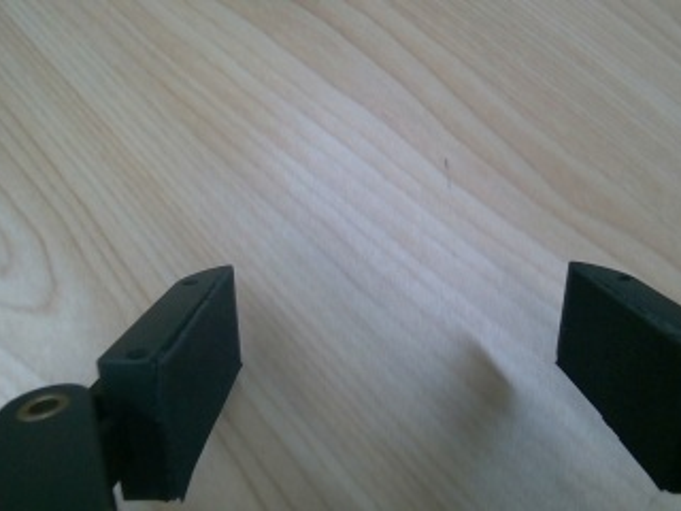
the spot at 22,209 depth from viewpoint = 0.118 metres
the spot at 322,128 range from camera = 0.139 metres
Euclidean distance the spot at 22,209 to the spot at 284,30 = 0.092 metres
the spot at 328,490/the spot at 371,128 farther from lens = the spot at 371,128
the spot at 456,88 range from camera = 0.153 metres
the spot at 284,30 camera distance = 0.150 metres
